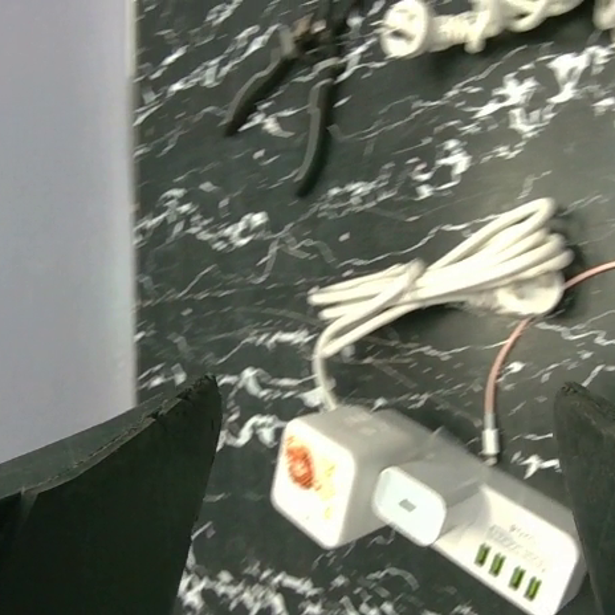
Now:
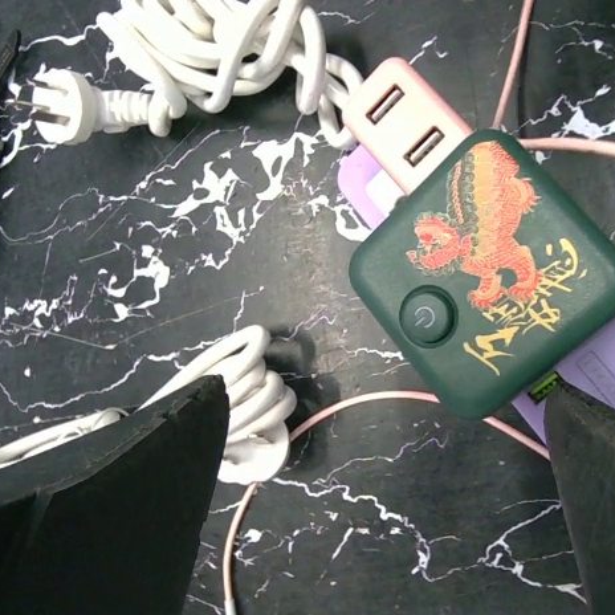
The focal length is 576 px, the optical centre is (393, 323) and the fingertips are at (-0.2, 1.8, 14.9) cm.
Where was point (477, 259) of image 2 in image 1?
out of view
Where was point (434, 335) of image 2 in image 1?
out of view
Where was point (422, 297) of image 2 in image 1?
out of view
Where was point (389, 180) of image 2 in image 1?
out of view
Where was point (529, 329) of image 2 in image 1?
out of view
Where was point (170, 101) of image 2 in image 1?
[492, 20]
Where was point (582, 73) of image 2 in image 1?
out of view
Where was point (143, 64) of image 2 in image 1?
out of view
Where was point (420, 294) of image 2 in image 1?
out of view
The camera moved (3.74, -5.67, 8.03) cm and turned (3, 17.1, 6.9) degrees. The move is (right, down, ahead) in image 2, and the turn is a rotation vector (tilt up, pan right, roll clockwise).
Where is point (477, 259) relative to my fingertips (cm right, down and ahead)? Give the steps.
In image 1: out of view, so can't triangulate
Estimated depth ~ 13.8 cm
Right of the camera = (x - centre x) * depth / focal length = (477 - 393) * 13.8 / 576 = 2.0 cm
Down from the camera = (y - centre y) * depth / focal length = (259 - 323) * 13.8 / 576 = -1.5 cm
From the fingertips = (right, down, depth) - fingertips = (2.0, -1.5, 13.8) - (-0.2, 1.8, 14.9) = (2.2, -3.3, -1.1) cm
Between the fingers? no
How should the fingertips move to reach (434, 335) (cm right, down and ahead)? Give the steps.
In image 1: out of view, so can't triangulate
Estimated depth ~ 14.2 cm
Right of the camera = (x - centre x) * depth / focal length = (434 - 393) * 14.2 / 576 = 1.0 cm
Down from the camera = (y - centre y) * depth / focal length = (335 - 323) * 14.2 / 576 = 0.3 cm
From the fingertips = (right, down, depth) - fingertips = (1.0, 0.3, 14.2) - (-0.2, 1.8, 14.9) = (1.2, -1.5, -0.7) cm
Between the fingers? maybe
